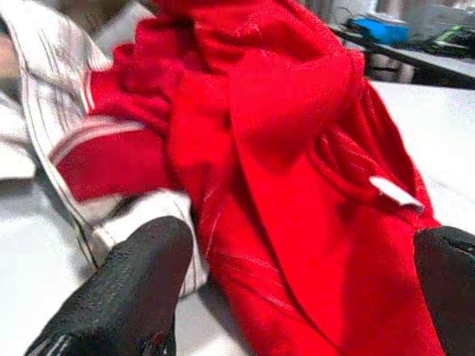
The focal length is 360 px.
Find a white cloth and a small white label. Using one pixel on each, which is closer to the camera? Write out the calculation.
White cloth: at (56, 53), depth ≈ 29.0 cm
Small white label: at (394, 192), depth ≈ 19.0 cm
Comparison: 19.0 < 29.0
Answer: small white label
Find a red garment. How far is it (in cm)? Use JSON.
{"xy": [260, 112], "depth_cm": 18.2}
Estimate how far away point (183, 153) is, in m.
0.17
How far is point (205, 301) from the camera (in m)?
0.17
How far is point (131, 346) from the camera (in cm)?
6.5
